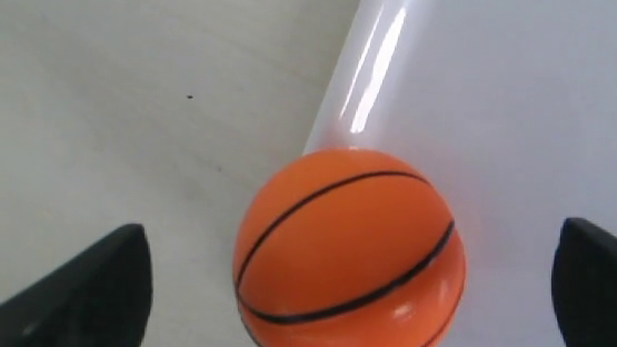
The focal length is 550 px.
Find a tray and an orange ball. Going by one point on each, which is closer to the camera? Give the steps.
Tray: at (578, 38), depth ≈ 15.4 cm
Orange ball: at (347, 263), depth ≈ 11.6 cm
Compare the depths: 11.6 < 15.4
Closer to the camera: orange ball
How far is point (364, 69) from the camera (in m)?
0.170
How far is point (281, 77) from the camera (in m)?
0.179
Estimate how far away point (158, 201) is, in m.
0.194
